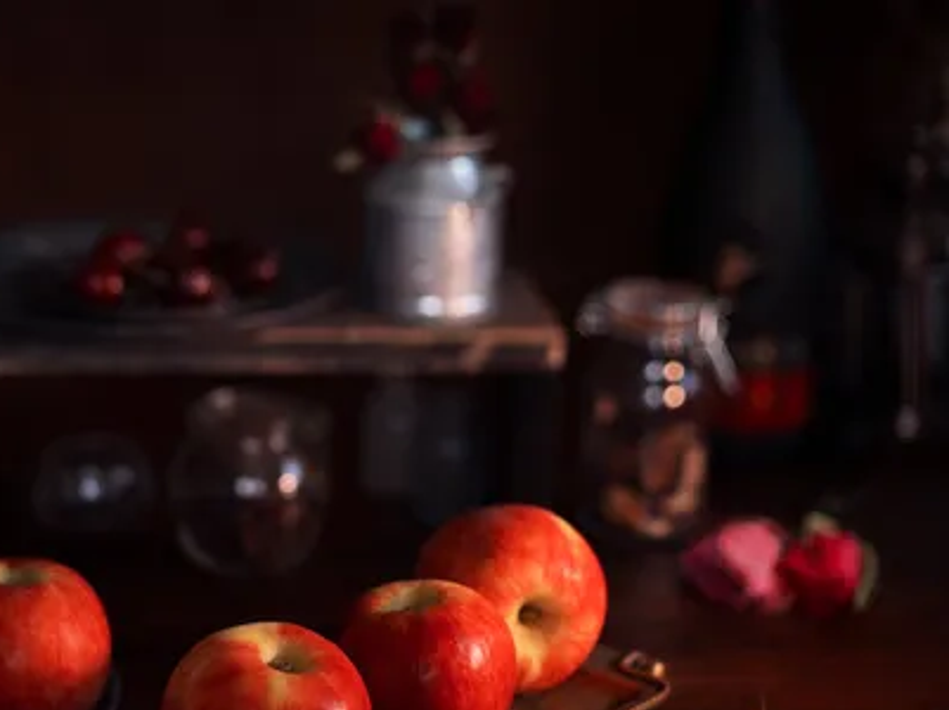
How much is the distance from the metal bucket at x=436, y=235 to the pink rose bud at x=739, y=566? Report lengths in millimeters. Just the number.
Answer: 221
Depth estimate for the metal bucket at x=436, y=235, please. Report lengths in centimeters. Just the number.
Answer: 168.3
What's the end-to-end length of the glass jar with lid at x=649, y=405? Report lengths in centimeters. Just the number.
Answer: 13.0
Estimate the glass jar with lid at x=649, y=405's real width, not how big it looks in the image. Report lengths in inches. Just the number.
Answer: 2.5
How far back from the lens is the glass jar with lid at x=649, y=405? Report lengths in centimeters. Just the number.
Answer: 172.8
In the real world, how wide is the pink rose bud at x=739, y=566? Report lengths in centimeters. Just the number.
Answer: 4.7
